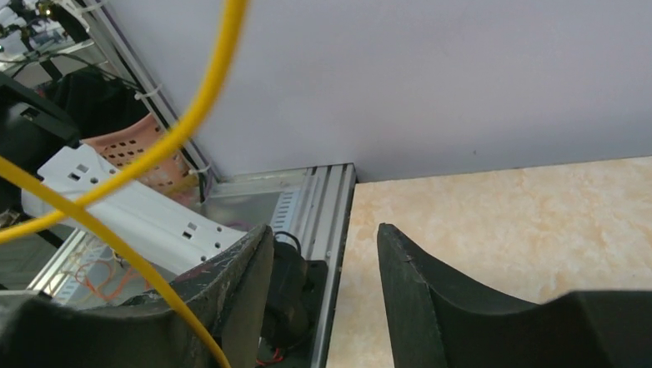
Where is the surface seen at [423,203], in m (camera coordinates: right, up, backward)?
(0.150, -0.030, -0.551)

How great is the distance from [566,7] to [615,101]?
0.552 feet

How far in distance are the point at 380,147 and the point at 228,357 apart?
0.56 m

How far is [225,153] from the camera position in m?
0.70

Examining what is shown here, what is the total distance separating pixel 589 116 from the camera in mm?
510

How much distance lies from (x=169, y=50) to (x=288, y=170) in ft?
0.94

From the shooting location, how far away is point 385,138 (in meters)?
0.61

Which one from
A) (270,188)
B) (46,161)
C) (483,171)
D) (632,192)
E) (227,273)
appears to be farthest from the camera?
(270,188)

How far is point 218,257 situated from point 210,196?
0.64 meters

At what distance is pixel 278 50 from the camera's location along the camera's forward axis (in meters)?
0.53

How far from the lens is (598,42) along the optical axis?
1.446 ft

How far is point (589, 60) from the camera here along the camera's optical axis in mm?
457

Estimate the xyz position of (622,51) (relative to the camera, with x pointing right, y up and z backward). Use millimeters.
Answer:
(379, 170, -443)

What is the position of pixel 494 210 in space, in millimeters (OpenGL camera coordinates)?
(239, -37, -501)

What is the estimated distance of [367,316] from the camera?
1.476 feet

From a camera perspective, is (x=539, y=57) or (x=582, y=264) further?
(x=539, y=57)

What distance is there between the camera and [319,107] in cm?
58.8

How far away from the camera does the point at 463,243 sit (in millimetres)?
480

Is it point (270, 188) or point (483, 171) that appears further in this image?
point (270, 188)

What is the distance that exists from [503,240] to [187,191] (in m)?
0.58

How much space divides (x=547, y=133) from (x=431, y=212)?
0.727 ft

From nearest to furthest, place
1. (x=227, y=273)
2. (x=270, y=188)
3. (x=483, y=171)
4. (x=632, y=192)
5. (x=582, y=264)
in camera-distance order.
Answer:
(x=227, y=273) < (x=582, y=264) < (x=632, y=192) < (x=483, y=171) < (x=270, y=188)

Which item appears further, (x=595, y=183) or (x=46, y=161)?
(x=595, y=183)
